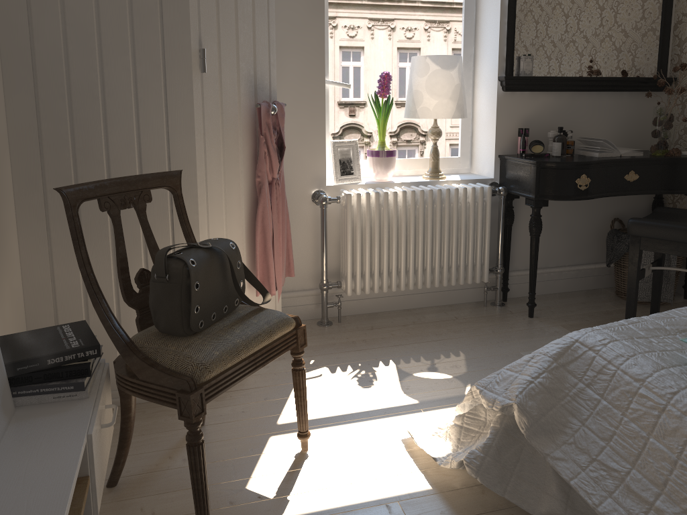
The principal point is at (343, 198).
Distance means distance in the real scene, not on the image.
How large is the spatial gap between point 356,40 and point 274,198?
1.14 meters

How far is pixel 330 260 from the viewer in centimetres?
306

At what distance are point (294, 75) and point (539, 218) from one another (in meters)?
1.41

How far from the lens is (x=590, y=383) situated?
150cm

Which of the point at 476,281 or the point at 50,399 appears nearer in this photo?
the point at 50,399

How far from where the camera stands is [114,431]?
2.04m

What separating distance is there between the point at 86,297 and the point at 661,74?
3.24 m

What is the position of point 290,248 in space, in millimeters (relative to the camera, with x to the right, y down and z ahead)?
(-241, 231, 2708)

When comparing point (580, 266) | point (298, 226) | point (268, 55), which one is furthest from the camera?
point (580, 266)

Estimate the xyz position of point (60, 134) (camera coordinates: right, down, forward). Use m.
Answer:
(-0.97, -0.22, 2.02)

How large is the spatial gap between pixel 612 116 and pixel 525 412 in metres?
2.40

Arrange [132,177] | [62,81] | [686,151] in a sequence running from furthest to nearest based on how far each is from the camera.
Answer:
[686,151]
[62,81]
[132,177]

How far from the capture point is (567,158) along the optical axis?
119 inches

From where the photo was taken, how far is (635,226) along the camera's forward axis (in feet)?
8.72

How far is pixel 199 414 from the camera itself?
57.6 inches

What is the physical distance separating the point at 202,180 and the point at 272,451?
977 mm

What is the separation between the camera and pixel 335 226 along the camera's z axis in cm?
304

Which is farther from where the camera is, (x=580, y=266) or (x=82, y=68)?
(x=580, y=266)

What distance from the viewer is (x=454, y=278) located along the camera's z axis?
309 cm

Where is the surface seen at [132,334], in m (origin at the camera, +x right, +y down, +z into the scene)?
(-0.78, 0.51, 2.20)

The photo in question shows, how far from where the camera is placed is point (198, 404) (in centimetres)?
146

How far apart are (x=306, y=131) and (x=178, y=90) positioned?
91 centimetres

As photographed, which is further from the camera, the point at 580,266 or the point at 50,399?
the point at 580,266
